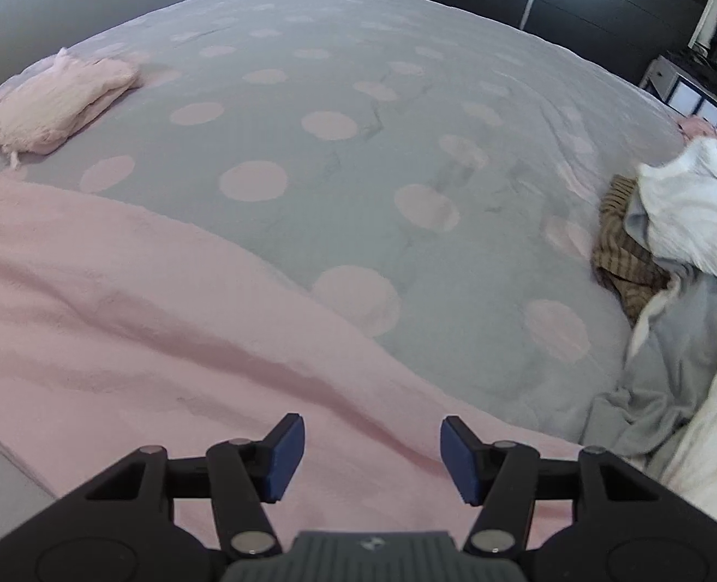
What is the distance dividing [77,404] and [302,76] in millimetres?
568

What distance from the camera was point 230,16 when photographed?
845 mm

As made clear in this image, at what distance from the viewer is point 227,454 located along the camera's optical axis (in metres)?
0.086

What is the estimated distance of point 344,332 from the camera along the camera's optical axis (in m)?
0.262

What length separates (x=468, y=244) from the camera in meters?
0.392

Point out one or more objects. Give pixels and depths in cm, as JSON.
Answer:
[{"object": "bed", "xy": [381, 150], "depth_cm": 47.6}]

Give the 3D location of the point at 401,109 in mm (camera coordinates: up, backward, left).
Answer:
(269, -559, -61)

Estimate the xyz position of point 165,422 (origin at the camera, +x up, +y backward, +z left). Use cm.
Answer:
(-8.6, -24.3, 13.1)

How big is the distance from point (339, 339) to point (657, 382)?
267mm

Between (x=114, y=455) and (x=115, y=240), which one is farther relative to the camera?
(x=115, y=240)

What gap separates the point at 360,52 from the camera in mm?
704

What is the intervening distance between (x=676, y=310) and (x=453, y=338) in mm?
215

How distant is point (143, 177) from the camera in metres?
0.394

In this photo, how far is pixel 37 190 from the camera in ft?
1.111

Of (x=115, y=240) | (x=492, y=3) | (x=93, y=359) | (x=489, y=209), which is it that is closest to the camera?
(x=93, y=359)

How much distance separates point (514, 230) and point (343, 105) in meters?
0.301

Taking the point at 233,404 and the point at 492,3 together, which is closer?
the point at 233,404

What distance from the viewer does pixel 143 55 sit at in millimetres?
644
